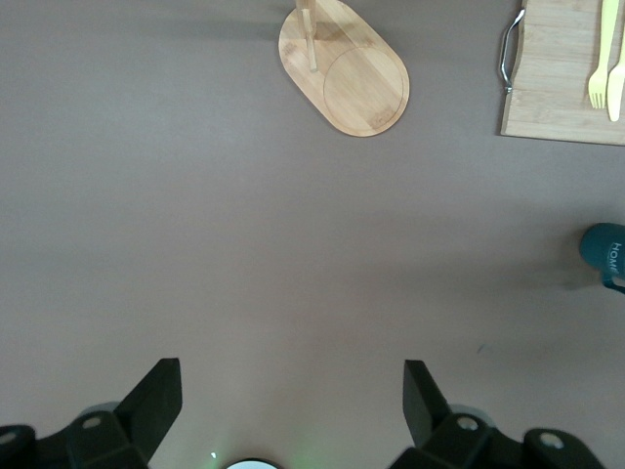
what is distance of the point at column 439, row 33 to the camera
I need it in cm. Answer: ~55.9 cm
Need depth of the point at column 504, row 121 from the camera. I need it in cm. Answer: ~57.1 cm
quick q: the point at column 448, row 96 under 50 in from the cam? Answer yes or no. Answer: yes
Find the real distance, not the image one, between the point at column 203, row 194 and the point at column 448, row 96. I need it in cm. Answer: ~41.0 cm
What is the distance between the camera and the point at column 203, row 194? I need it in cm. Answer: ~60.2 cm
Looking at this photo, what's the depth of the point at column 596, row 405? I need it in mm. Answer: ~676 mm
